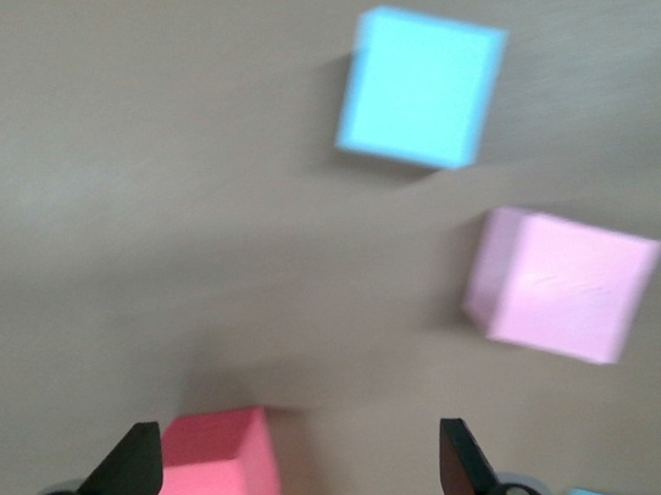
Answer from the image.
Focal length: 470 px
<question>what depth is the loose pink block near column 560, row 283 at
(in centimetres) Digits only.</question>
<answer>22.4</answer>
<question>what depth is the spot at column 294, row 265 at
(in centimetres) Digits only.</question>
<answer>29.0</answer>
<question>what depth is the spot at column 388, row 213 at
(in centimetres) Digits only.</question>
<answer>28.1</answer>
